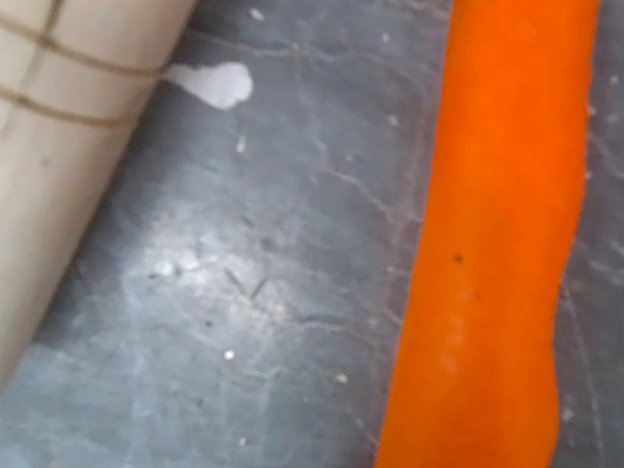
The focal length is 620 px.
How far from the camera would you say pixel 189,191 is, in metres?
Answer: 0.088 metres
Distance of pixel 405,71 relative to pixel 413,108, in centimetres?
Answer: 0.4 centimetres
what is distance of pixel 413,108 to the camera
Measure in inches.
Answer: 3.1 inches
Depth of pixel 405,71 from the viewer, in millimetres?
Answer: 77 millimetres
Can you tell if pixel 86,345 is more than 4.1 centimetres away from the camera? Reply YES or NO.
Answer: YES
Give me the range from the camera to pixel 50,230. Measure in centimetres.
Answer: 7.6 centimetres
